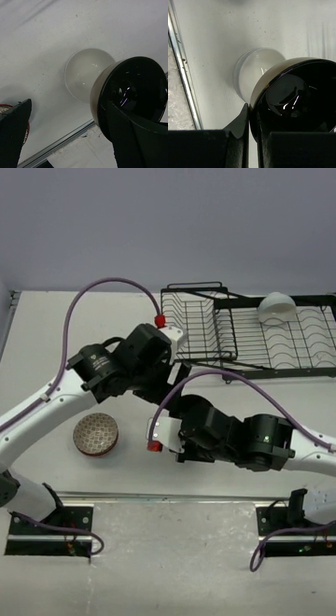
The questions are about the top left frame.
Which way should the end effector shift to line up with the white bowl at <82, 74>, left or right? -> Right.
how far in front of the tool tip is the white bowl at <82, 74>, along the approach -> 195 mm.
